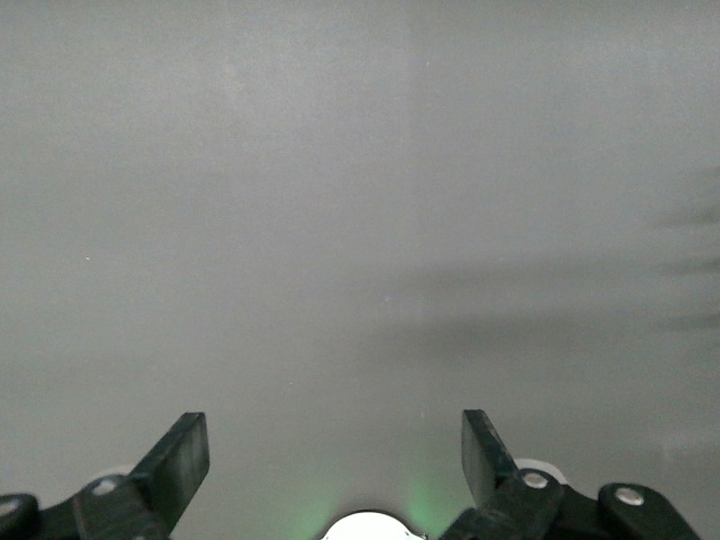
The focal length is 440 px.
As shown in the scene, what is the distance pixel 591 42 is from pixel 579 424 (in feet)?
1.661

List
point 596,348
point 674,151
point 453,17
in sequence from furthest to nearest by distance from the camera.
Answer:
point 596,348 > point 674,151 > point 453,17

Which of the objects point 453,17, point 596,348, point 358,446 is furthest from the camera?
point 358,446

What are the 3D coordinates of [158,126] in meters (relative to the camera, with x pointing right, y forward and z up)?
(-0.250, 0.528, 0.181)

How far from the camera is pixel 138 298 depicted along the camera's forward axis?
584mm

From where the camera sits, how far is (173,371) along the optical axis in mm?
611

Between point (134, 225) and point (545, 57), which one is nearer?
point (545, 57)

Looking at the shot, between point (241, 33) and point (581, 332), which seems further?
point (581, 332)

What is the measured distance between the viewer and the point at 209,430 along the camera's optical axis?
635 mm

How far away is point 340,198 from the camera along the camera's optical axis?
54.9 centimetres

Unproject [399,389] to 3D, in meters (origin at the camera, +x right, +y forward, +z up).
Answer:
(0.051, 0.616, -0.162)

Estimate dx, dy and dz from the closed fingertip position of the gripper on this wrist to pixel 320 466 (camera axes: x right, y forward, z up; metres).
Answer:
(-0.055, 0.484, -0.224)

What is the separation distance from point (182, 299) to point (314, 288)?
0.179 m

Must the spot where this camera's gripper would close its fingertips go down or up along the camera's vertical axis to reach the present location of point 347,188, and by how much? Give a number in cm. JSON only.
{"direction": "up", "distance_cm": 17.0}

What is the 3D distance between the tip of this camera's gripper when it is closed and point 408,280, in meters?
0.421

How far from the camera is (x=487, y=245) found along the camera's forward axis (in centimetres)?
56.3

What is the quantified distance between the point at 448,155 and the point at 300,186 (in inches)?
7.32

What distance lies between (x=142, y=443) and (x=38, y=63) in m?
0.520

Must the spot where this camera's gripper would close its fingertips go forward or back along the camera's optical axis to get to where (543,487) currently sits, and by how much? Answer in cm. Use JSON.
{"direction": "back", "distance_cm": 6.3}

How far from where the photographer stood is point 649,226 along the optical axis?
556mm

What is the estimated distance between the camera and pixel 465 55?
1.660ft

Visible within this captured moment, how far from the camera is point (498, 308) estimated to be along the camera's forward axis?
1.919 ft

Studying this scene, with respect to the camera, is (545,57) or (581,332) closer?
(545,57)

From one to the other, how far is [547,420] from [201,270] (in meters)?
0.527

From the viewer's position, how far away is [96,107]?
0.522 m

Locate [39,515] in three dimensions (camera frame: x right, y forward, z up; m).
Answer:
(-0.075, 0.101, -0.056)

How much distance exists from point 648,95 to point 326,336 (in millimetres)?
499
